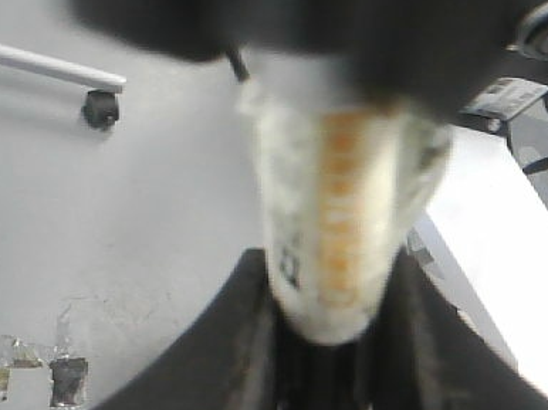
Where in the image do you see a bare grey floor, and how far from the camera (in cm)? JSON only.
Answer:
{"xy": [47, 219], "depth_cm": 113.7}

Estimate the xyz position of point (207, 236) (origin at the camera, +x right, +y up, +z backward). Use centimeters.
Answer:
(-11.5, -5.4, -124.6)

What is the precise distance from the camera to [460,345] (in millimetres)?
92

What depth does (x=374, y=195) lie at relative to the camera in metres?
0.092

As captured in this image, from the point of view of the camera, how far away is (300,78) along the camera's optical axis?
0.079m

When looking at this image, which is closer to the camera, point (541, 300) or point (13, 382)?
point (541, 300)

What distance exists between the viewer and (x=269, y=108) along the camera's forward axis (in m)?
0.087

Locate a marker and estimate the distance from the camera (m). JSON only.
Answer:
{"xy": [330, 304], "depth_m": 0.103}

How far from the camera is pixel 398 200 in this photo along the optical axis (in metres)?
0.098

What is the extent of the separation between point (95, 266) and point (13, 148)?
0.231m

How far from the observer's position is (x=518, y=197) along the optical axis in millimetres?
515

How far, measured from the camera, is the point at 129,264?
1169 mm

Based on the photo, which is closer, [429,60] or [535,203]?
[429,60]

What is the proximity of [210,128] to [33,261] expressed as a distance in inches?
15.67

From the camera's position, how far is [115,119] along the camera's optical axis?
1217 millimetres

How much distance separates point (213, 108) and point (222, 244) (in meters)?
0.272

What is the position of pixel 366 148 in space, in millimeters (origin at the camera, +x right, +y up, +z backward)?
(12, 7, -86)

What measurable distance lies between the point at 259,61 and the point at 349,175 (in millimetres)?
20

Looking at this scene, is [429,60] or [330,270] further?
[330,270]
